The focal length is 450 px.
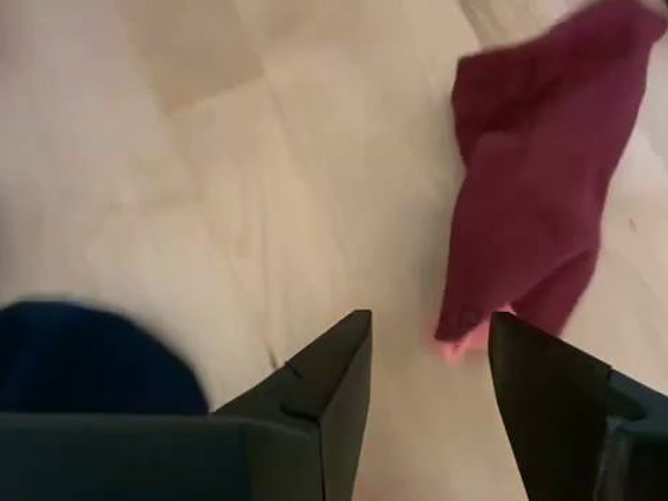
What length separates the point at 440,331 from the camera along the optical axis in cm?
15.2

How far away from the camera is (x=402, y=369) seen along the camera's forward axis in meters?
0.17

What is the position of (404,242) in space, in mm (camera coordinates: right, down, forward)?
(28, -3, 177)

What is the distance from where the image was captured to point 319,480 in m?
0.06

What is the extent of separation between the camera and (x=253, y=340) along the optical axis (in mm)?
172

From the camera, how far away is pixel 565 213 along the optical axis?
0.442 ft

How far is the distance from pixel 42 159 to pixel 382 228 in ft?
0.46

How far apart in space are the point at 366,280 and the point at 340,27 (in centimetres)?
11.3

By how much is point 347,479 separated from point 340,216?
11.5 cm

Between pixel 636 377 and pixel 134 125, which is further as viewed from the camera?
pixel 134 125

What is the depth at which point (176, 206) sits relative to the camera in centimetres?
18.5

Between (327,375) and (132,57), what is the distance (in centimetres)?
18.4

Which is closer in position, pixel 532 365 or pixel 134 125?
pixel 532 365

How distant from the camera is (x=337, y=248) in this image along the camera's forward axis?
178 millimetres

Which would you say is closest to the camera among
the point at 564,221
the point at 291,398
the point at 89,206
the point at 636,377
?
the point at 291,398

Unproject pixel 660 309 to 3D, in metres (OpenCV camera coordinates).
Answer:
(0.129, 0.023, 0.165)

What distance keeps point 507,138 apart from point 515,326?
80mm

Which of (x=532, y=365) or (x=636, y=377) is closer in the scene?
(x=532, y=365)

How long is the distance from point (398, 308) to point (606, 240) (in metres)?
0.09

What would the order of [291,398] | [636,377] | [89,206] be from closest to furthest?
1. [291,398]
2. [636,377]
3. [89,206]

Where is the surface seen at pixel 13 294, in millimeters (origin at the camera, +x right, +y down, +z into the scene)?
(-120, 17, 180)

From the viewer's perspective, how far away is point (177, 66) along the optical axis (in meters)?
0.20

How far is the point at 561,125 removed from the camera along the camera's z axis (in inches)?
5.61
